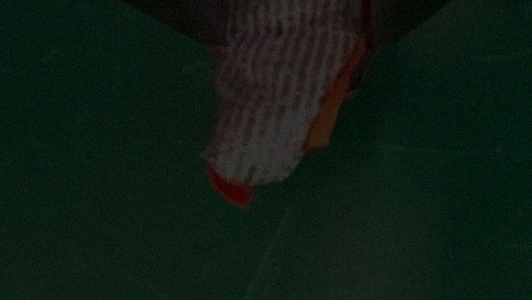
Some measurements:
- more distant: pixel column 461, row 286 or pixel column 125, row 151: pixel column 125, row 151
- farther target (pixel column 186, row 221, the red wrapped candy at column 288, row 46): pixel column 186, row 221
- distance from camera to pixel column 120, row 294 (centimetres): 12.9
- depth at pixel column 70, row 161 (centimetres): 14.3
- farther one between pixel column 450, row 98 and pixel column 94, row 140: pixel column 94, row 140
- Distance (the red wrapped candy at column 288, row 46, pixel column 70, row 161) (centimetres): 7.1
